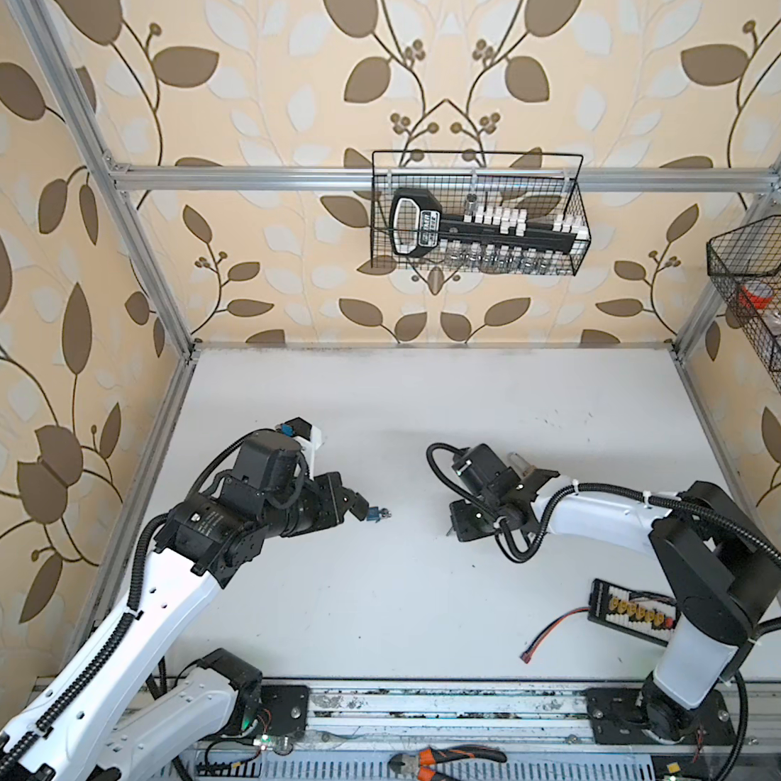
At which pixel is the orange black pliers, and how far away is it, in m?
(420, 765), 0.703 m
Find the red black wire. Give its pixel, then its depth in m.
(543, 634), 0.823 m
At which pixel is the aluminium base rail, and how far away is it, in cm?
(536, 735), 74.1 cm
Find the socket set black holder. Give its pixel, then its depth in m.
(496, 231), 0.840 m
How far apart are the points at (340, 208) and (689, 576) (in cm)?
82.4
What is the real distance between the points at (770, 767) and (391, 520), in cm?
63.8
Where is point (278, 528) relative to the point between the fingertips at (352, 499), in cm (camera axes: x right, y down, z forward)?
-6.9, 0.3, -15.3
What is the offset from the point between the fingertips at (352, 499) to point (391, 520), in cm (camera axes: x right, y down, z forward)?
5.3, 7.7, 20.7
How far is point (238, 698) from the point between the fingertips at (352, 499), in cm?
27.9
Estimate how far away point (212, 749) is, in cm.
72.4
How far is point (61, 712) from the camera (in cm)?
40.2
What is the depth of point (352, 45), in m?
0.793
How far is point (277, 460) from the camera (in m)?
0.558
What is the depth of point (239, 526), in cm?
50.6
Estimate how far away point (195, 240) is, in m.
1.055
